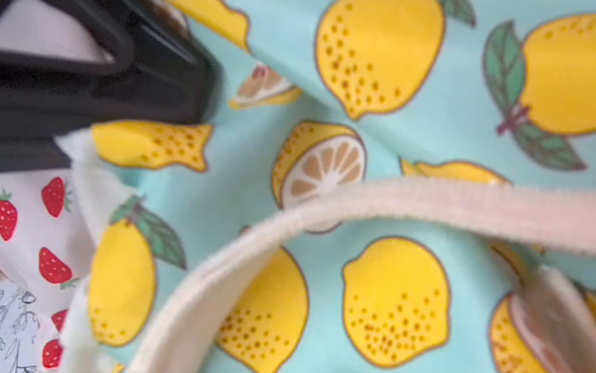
### Please identify which of the surface at (152, 211) and the surface at (62, 256) is nearest the camera.
The surface at (152, 211)

### How far off is the surface at (290, 365) from whoever took this picture? A rough figure will do.
~86mm

### If I'm looking through this camera, how far away is the surface at (410, 334)? A rough figure will do.
~76mm

### Could you check if the surface at (320, 215) is closer to the camera than 170mm? Reply YES or NO.
YES

### What's the camera depth reading for the surface at (407, 348)? A rough figure will do.
~76mm

### Give me the depth of the surface at (307, 22). A rough figure will do.
~90mm

